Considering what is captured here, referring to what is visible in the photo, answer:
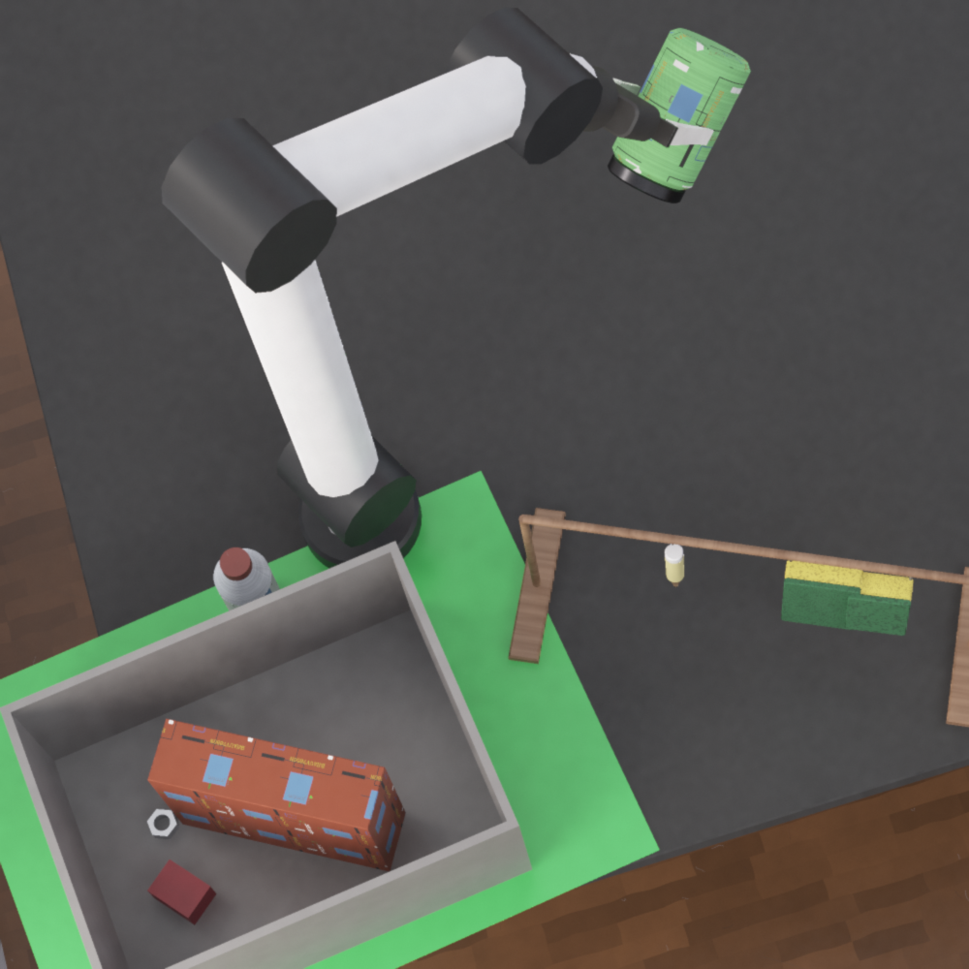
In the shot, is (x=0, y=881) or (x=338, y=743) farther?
(x=0, y=881)

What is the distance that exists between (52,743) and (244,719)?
0.189m

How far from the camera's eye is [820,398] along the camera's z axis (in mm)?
2614

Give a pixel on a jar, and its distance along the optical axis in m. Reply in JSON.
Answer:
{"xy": [681, 96], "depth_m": 2.406}

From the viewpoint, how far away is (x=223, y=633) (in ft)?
7.944

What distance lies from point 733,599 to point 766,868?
85.7 centimetres

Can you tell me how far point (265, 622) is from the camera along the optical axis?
8.004 feet

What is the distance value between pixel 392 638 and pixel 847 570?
47.5 cm

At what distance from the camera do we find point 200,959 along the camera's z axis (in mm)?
2281

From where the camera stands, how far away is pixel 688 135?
2.368m

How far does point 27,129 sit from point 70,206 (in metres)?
0.112

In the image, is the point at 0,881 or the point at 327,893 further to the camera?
the point at 0,881

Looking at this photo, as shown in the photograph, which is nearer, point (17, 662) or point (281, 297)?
point (281, 297)

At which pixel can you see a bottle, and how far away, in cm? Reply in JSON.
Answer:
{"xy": [243, 577], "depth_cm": 247.5}

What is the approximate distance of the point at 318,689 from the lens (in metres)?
2.542

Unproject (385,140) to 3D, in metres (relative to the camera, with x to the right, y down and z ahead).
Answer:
(-0.079, -0.274, 2.041)

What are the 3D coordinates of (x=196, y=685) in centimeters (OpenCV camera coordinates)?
(-28.3, 19.7, 251.2)

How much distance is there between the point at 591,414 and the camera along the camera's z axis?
263.0cm

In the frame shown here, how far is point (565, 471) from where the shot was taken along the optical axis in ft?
8.559
